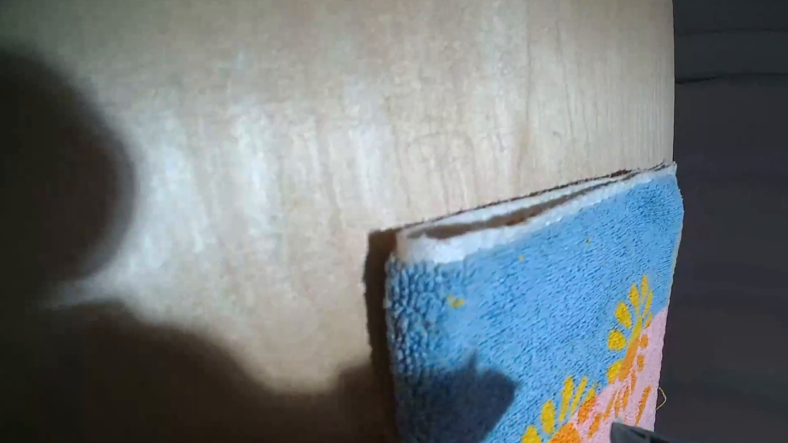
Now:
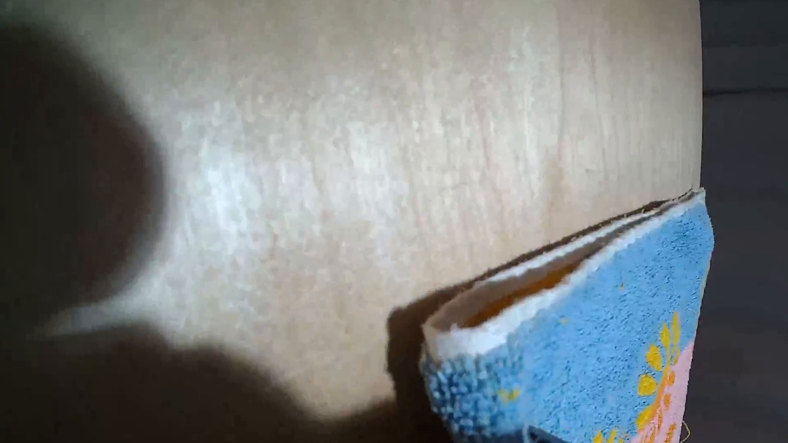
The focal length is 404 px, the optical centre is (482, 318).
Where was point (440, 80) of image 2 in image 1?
[418, 43]
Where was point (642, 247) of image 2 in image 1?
[608, 208]
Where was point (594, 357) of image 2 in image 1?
[562, 303]
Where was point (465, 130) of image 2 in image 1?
[440, 87]
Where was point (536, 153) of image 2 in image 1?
[505, 114]
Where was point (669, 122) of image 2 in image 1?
[638, 98]
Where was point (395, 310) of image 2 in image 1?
[376, 230]
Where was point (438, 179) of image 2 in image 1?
[416, 127]
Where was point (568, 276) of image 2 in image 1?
[530, 219]
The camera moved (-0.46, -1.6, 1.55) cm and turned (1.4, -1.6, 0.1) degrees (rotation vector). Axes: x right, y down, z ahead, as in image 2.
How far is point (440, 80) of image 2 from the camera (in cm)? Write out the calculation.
In image 1: (418, 43)
Lens distortion: too large to triangulate
Depth by eye ≈ 8.4 cm
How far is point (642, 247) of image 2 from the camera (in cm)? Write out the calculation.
In image 1: (608, 208)
Lens distortion: small
Without the rotation = (608, 208) rotated by (-1.4, 1.6, -0.1) degrees = (619, 217)
Disparity in y = 217 − 247 = -30 px
Pixels from centre = 217 − 318 = -101 px
Depth = (focal length × move down − pixels from centre × move ahead) ÷ disparity = (404 × (-1.6) − (-101) × 1.55) ÷ (-30) = (-646.4 − (-156.55)) ÷ (-30) = -489.85 ÷ (-30) = 16.3 cm
